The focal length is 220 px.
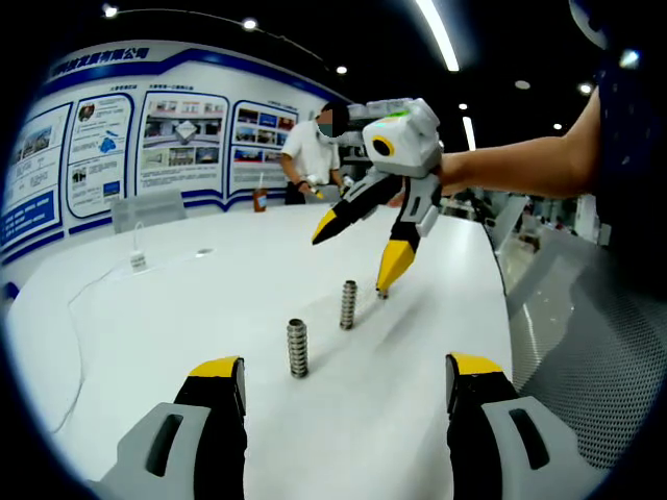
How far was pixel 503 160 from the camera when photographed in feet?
0.679

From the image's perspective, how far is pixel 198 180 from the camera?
5.786 feet

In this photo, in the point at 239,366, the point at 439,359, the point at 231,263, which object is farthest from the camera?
the point at 231,263

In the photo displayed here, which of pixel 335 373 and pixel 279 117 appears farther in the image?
pixel 279 117

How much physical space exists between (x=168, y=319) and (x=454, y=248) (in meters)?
0.718

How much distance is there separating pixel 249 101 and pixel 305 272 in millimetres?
2459

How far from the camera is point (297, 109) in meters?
2.423

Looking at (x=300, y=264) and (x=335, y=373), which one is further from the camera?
(x=300, y=264)

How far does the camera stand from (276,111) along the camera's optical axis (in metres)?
2.199

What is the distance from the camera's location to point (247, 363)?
0.178 m

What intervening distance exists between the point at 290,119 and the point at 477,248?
8.851 feet

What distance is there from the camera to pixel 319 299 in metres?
0.304

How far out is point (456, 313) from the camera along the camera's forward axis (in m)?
0.282

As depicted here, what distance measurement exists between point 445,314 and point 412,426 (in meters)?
0.187

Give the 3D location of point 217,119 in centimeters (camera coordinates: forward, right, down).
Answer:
(166.2, -124.4, -137.8)

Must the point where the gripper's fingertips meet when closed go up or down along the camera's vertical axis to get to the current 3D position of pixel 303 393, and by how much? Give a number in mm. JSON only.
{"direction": "down", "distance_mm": 55}

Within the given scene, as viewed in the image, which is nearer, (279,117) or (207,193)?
(207,193)

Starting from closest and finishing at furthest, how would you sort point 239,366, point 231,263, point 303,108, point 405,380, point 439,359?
point 239,366
point 405,380
point 439,359
point 231,263
point 303,108

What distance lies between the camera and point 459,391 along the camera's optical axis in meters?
0.070

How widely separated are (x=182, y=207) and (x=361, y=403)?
3.979 ft

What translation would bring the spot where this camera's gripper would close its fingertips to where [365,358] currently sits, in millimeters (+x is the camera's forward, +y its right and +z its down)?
(84, 21, 43)

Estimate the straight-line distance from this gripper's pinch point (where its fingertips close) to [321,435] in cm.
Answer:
7.1

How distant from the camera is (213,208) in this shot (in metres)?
2.005

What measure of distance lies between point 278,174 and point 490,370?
2.841 metres

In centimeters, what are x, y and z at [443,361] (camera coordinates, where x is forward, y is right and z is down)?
(19.3, 10.7, 11.1)

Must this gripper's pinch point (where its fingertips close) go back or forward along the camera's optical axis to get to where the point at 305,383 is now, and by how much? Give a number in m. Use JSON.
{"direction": "forward", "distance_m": 0.050}

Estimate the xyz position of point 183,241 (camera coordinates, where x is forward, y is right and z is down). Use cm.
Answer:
(51.6, -44.8, -4.2)
